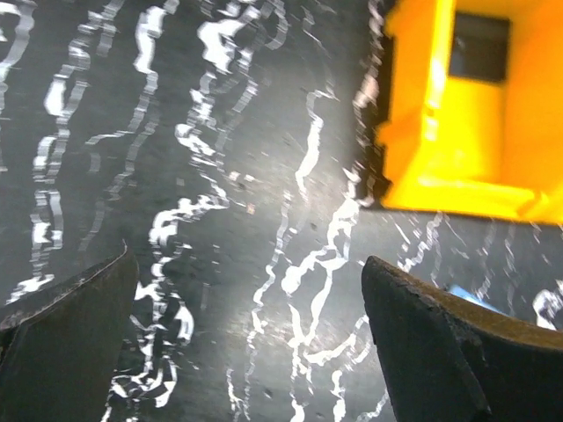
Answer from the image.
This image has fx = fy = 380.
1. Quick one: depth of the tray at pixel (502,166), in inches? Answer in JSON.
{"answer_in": 12.8}
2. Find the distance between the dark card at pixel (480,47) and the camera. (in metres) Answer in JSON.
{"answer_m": 0.324}
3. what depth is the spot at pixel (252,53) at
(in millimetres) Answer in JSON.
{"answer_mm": 298}
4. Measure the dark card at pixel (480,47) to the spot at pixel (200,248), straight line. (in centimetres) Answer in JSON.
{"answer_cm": 28.1}
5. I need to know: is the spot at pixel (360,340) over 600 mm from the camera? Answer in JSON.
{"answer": false}
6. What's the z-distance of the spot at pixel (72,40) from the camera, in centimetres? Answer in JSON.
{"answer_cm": 27.6}
